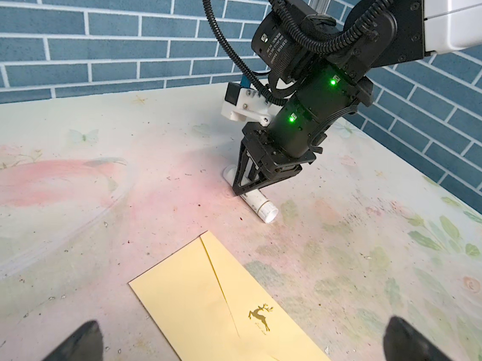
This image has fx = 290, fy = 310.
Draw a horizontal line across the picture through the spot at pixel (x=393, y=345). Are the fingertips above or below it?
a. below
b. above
b.
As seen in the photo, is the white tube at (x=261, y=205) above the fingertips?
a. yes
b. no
a.
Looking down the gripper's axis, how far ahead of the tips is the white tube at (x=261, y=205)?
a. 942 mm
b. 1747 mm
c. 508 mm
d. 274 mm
d.
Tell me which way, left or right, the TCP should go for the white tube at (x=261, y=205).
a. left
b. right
b.
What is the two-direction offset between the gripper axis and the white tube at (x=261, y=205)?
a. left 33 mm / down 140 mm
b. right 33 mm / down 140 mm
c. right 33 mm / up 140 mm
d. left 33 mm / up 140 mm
b.
